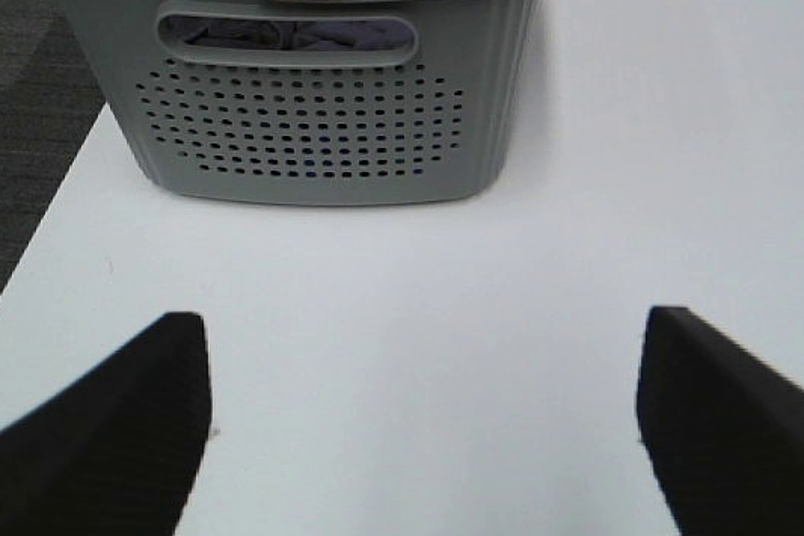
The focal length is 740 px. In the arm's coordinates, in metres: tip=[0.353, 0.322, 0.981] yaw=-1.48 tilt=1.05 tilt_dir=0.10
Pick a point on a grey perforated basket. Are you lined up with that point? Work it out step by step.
Grey perforated basket: at (319, 124)
Going straight down, the gripper lands: below the picture
Error right in the picture ≈ -0.053 m
Error up in the picture ≈ 0.215 m
Picture right, in the arm's axes = (cos(yaw), sin(yaw)) = (cos(-1.48), sin(-1.48)) = (0.091, -0.996)
Picture up, in the arm's axes = (-sin(yaw), cos(yaw)) = (0.996, 0.091)
Move = error right * picture right + error up * picture up = -0.053 * (0.091, -0.996) + 0.215 * (0.996, 0.091) = (0.209, 0.072) m
Goal = tip + move = (0.353, 0.322) + (0.209, 0.072) = (0.562, 0.394) m
Distance to move = sqrt(0.209^2 + 0.072^2) = 0.221 m
Lined up (within 0.02 m)? 0.221 >= 0.02, so no
